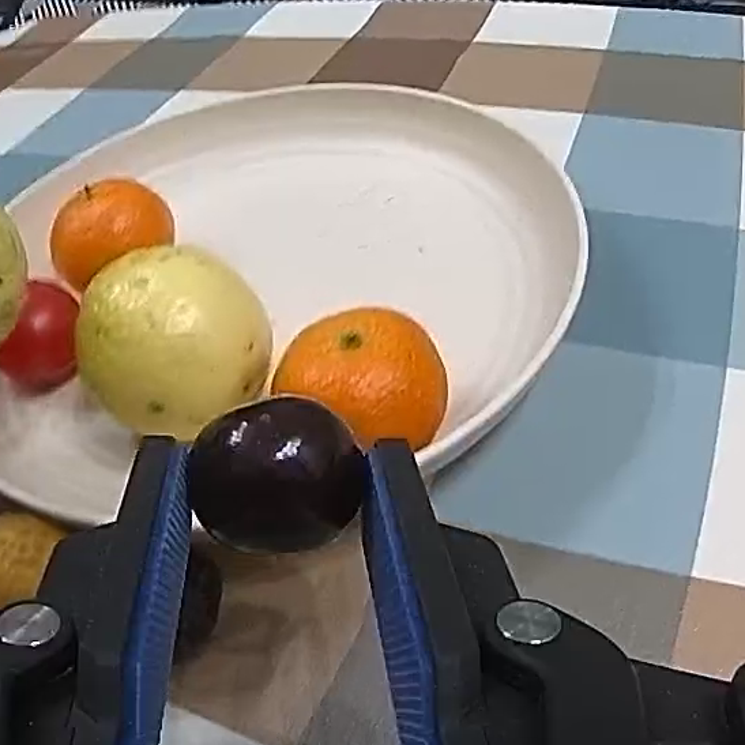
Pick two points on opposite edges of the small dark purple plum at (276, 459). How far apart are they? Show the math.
Real size ≈ 2.3 cm
Edges: (276, 398), (276, 553)
Apparent size = 553 - 398 = 155 px
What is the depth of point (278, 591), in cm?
18.0
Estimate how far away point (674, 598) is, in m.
0.15
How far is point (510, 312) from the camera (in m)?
0.23
